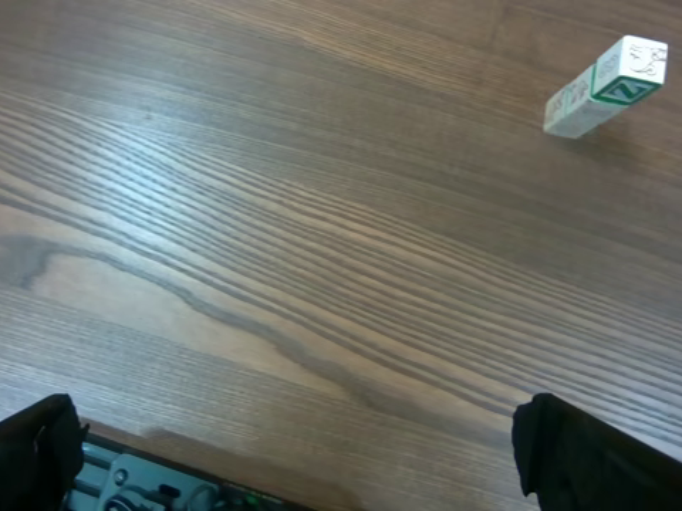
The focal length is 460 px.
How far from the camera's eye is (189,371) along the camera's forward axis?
13.79 inches

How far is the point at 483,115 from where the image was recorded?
1.327 ft

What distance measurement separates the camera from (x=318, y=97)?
0.393 metres

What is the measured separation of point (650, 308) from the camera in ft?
1.286

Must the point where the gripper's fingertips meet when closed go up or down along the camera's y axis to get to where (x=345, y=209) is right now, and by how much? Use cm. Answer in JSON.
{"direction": "up", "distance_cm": 7.2}

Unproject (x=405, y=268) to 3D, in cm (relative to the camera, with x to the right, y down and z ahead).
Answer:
(5.1, 1.1, 37.8)

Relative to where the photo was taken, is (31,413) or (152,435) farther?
(152,435)

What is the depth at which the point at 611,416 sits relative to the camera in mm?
375

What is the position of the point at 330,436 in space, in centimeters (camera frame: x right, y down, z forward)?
(-0.9, 13.9, 35.3)

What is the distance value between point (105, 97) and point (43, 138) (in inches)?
2.45

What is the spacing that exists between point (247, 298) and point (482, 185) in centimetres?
21.5

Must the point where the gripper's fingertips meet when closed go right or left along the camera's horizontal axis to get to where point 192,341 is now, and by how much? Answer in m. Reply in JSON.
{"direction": "left", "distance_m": 0.108}

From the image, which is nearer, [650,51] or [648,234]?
[650,51]

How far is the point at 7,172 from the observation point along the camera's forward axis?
35.9 cm

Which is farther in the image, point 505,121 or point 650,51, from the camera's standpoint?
point 505,121

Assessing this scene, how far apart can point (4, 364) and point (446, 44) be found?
452 mm

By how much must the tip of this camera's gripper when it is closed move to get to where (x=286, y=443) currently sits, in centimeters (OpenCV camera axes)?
(-3.4, 11.0, 25.4)

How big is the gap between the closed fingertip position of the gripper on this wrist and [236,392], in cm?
27.6

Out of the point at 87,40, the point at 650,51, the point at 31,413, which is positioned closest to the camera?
the point at 31,413

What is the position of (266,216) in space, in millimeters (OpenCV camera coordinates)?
(-61, -32, 373)

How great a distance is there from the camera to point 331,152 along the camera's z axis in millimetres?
386

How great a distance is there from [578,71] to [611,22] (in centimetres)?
6.0

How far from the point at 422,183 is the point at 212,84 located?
0.646ft

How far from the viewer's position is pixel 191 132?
0.378 m

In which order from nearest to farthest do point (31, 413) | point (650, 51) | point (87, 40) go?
point (31, 413)
point (650, 51)
point (87, 40)

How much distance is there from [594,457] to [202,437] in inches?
12.69

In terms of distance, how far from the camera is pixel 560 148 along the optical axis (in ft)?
1.334
